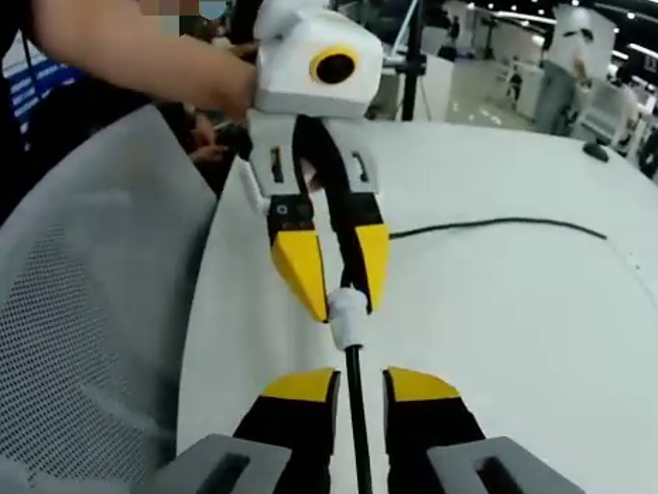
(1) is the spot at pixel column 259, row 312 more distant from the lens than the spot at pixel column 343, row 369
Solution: yes
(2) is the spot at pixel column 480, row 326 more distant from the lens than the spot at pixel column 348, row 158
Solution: yes
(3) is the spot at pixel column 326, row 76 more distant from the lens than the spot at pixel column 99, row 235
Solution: no
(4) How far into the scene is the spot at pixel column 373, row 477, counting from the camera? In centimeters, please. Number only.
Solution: 15.7
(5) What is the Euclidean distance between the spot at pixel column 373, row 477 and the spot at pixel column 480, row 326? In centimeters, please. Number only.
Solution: 16.2
